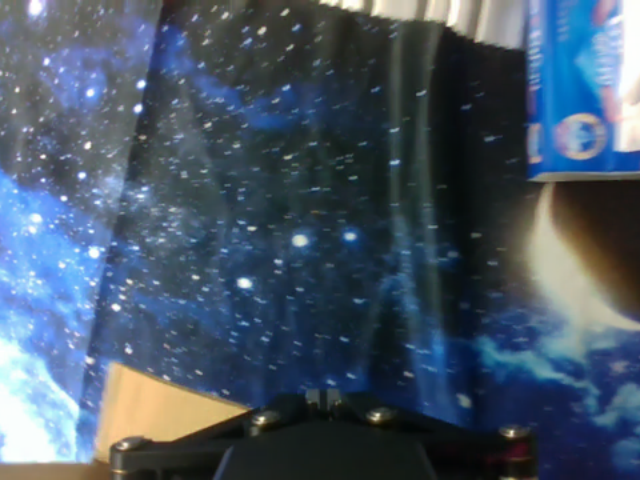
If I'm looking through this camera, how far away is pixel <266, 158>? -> 0.474 m
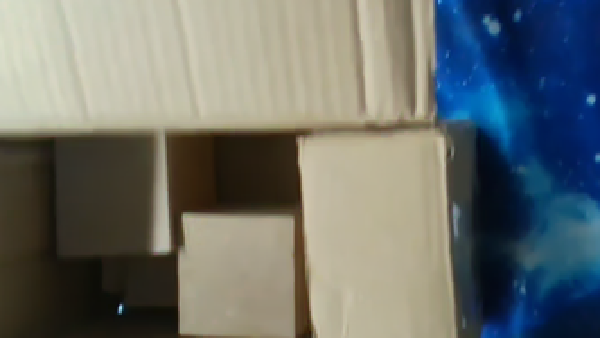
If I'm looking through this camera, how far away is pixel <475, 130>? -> 0.398 m
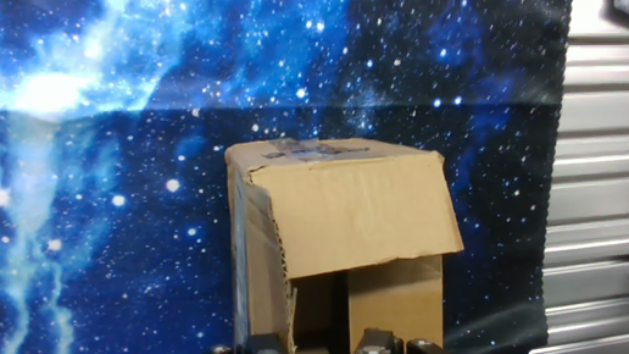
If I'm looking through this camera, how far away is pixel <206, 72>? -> 0.405 m
